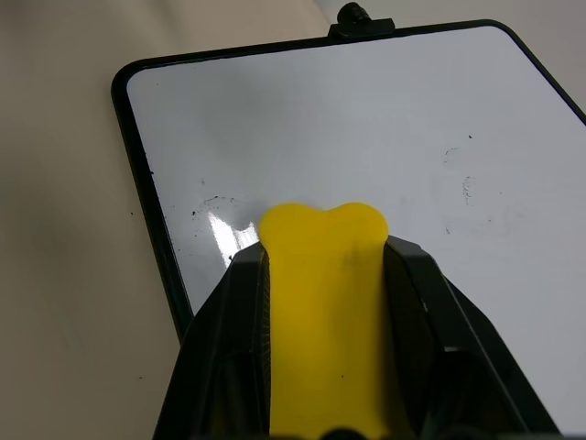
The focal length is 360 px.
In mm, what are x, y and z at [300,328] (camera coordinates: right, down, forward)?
(3, 26, 85)

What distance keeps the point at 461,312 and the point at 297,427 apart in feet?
0.136

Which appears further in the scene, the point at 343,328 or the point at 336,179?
the point at 336,179

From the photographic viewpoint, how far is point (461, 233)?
0.122 m

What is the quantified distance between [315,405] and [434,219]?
7.5 centimetres

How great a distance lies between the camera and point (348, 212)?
0.097 metres

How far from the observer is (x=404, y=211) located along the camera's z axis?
122 millimetres

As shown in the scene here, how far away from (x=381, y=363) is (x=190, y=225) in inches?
2.61

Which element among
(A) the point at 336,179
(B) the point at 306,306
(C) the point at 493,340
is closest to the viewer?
(C) the point at 493,340

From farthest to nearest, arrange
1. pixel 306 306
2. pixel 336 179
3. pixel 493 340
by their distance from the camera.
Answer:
1. pixel 336 179
2. pixel 306 306
3. pixel 493 340

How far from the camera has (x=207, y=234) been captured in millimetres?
110

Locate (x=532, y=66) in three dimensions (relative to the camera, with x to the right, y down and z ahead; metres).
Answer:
(0.110, -0.069, 0.160)

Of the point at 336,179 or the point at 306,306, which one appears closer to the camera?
the point at 306,306

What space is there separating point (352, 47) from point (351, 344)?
0.400 feet

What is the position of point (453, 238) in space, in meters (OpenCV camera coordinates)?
(0.056, 0.006, 0.121)

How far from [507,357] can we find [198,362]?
0.053 metres

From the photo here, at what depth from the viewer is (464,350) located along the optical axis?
2.37 inches

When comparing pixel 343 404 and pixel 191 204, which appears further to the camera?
pixel 191 204

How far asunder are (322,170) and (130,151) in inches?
2.52

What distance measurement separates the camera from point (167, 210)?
111 millimetres

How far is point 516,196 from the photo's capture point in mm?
131

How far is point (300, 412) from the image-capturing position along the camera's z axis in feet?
0.252

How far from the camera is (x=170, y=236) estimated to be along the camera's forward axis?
0.108m
